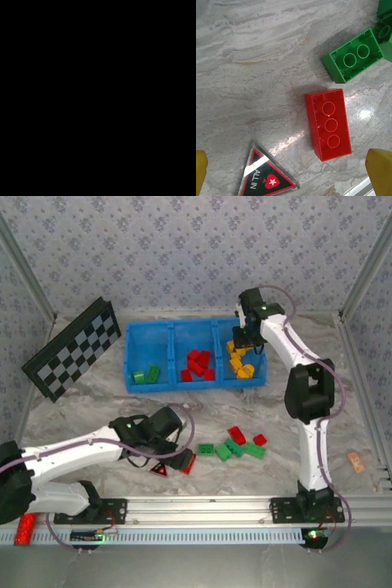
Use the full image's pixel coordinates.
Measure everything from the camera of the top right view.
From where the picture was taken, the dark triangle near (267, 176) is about 157 mm away.
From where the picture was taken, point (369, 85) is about 183 mm away.
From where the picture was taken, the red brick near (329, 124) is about 158 mm away.
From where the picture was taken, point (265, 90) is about 157 mm away.
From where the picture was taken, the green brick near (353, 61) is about 153 mm away.
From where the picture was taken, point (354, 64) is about 167 mm away.
